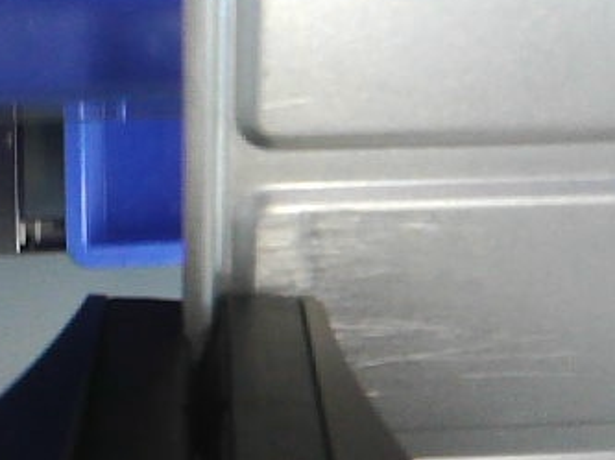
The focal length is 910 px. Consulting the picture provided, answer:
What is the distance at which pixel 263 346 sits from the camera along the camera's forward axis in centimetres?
10.4

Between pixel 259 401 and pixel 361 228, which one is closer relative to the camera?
pixel 259 401

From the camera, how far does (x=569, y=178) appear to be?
5.15 inches

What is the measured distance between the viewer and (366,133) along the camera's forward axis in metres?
0.122

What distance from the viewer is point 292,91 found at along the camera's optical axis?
11.8cm

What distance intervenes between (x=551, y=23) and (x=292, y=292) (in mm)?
49

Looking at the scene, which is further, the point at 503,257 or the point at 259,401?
the point at 503,257

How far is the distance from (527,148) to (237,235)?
0.041m

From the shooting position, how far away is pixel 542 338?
0.139 m

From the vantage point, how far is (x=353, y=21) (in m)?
0.117

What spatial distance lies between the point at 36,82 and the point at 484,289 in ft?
0.288

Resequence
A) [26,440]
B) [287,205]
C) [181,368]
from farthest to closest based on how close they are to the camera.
[287,205]
[181,368]
[26,440]

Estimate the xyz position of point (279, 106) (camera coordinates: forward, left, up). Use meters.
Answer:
(0.118, 0.003, 0.016)

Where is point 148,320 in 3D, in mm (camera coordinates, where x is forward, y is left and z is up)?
(108, 19, -11)

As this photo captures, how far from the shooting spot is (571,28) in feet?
0.406

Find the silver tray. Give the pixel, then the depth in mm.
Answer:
(523, 6), 121 mm

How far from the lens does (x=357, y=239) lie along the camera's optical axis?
0.127 metres

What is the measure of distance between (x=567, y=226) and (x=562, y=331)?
0.016m
